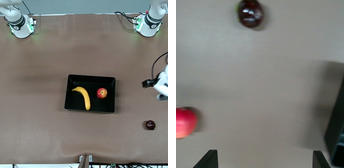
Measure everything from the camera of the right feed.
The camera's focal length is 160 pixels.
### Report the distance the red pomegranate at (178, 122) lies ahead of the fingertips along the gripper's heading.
9.3 inches

